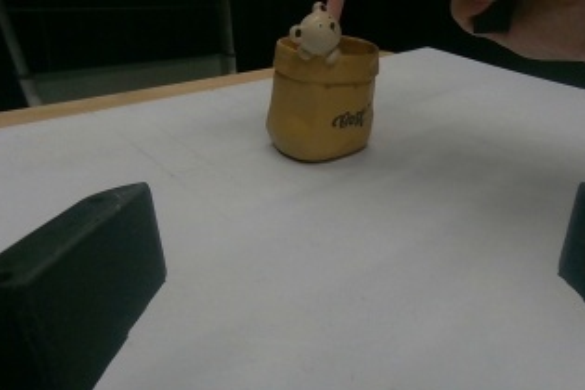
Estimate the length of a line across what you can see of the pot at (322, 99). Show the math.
Physical size: about 7.5 cm
Edge pixels: (273, 78), (374, 90)
Size in the image = sqrt((374 - 273)^2 + (90 - 78)^2) = 102 px
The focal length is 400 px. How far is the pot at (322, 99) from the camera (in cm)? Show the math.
Depth = focal length * physical size / size in the image = 400 * 7.5 / 102 = 29.4 cm
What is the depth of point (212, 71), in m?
1.77
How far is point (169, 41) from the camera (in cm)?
163.0
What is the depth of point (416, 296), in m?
0.20
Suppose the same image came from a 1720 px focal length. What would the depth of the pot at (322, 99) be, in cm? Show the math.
Depth = focal length * physical size / size in the image = 1720 * 7.5 / 102 = 126.5 cm
